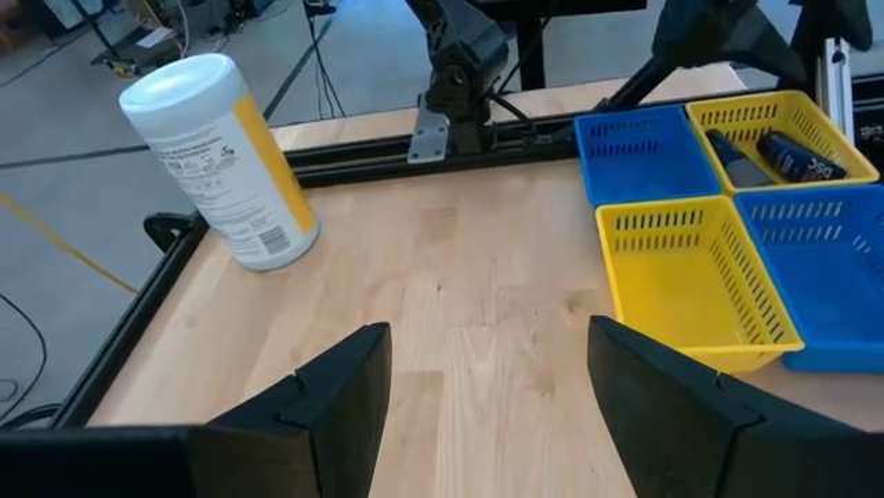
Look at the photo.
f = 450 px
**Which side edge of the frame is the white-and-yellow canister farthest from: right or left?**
right

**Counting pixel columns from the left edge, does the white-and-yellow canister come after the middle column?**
no

